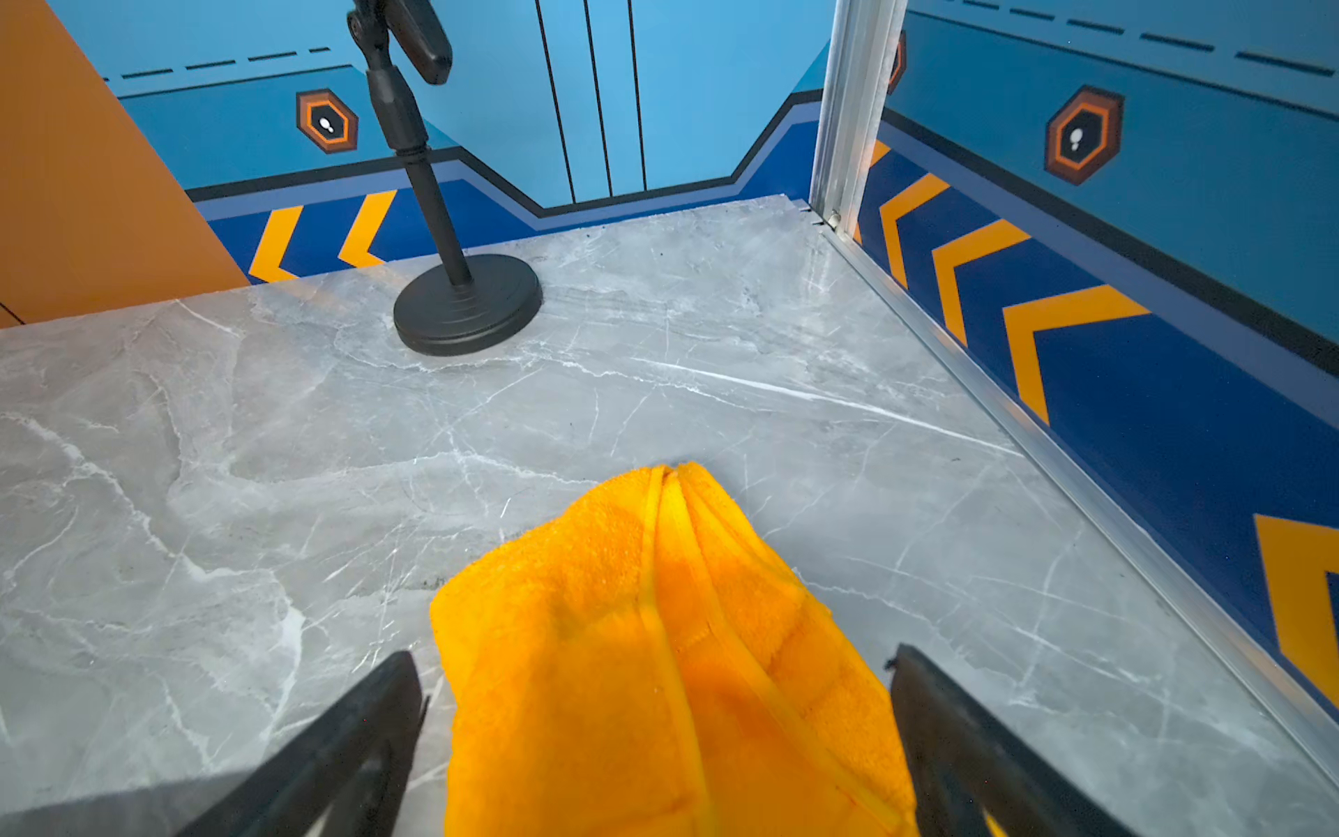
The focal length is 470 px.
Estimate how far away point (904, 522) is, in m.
0.231
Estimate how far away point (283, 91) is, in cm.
36.9
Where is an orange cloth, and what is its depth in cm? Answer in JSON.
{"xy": [671, 699], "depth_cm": 15.0}
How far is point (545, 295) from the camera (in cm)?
39.0
